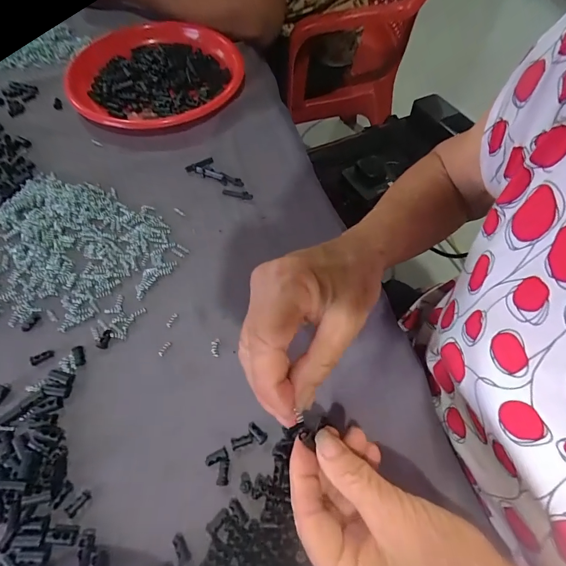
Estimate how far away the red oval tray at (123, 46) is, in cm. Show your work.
Edges: (63, 88), (244, 64)
Actual size: about 24.4 cm
Size in the image = sqrt((244 - 63)^2 + (88 - 64)^2) = 183 px
Focal length: about 370 px
Depth = focal length * actual size / size in the image = 370 * 24.4 / 183 = 49.3 cm
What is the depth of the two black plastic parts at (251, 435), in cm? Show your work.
Edges: (233, 450), (259, 427)
Actual size: about 2.7 cm
Size in the image = sqrt((259 - 233)^2 + (450 - 427)^2) = 35 px
Depth = focal length * actual size / size in the image = 370 * 2.7 / 35 = 28.5 cm
